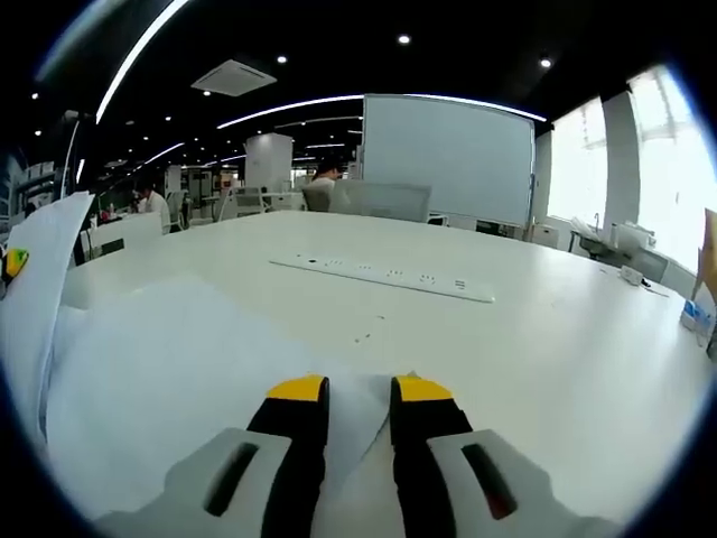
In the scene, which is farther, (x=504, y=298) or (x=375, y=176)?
(x=375, y=176)

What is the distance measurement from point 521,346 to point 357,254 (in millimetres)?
278

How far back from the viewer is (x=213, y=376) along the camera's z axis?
0.117 m

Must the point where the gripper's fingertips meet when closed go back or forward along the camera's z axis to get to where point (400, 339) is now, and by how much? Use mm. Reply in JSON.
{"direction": "forward", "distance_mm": 45}

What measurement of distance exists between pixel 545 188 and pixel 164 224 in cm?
561.6

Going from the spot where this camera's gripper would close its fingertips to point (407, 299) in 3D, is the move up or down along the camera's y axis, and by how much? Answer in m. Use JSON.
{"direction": "up", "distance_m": 0.027}

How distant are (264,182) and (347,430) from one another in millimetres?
5892

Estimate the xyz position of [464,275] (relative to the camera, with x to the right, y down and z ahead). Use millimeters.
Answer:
(150, 4, 313)

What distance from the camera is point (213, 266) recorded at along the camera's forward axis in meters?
0.296

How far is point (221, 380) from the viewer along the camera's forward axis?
115 millimetres

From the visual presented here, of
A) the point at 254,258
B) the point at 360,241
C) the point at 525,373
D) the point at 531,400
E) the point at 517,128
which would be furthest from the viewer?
the point at 517,128

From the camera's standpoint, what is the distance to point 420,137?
3.136 ft

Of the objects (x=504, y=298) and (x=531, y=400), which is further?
(x=504, y=298)

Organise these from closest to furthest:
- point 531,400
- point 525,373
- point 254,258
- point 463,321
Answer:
1. point 531,400
2. point 525,373
3. point 463,321
4. point 254,258

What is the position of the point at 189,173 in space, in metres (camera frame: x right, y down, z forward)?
(-4.157, -2.438, 4.325)

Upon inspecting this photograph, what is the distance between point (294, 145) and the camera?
497.8 centimetres

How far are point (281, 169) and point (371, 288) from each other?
587.4 centimetres

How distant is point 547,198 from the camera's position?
308.4 cm

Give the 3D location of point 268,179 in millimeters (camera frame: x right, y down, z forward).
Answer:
(-2167, -2210, 5051)

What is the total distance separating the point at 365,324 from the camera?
191 mm

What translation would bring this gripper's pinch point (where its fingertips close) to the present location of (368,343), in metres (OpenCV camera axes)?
(-0.005, -0.004, 0.038)

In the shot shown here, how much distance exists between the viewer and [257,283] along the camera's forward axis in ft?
0.833

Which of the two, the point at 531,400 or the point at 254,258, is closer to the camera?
the point at 531,400

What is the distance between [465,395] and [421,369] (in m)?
0.035

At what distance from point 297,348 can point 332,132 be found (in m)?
5.718

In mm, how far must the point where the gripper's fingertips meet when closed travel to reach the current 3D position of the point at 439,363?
48

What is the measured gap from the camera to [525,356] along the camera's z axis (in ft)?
0.472
